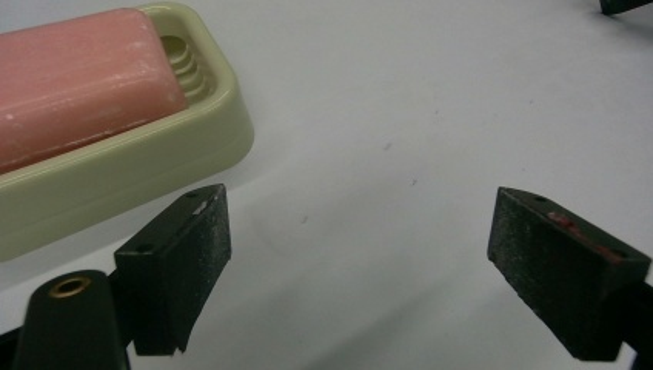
Operator: The surface at (581, 124) vs the surface at (143, 338): is the first one nearer the camera? Answer yes or no.
Robot: no
Operator: Check whether the distance from the camera to the surface at (196, 107) exceeds 10in. Answer yes or no.
Robot: no
Operator: Estimate how far the surface at (513, 60) lies from the surface at (321, 284) in the physical scene. Use inches. Leave out the unit.
Robot: 6.8
Operator: i need the depth for the surface at (513, 60)
Use inches. Leave out the unit.
Robot: 7.7
Operator: Where along the depth axis is the surface at (447, 50), counting from the camera? Use inches. Leave out the unit.
Robot: 7.8
Operator: I want to know how far the surface at (475, 235) is from the camera. Use inches. Leave out the unit.
Robot: 5.3
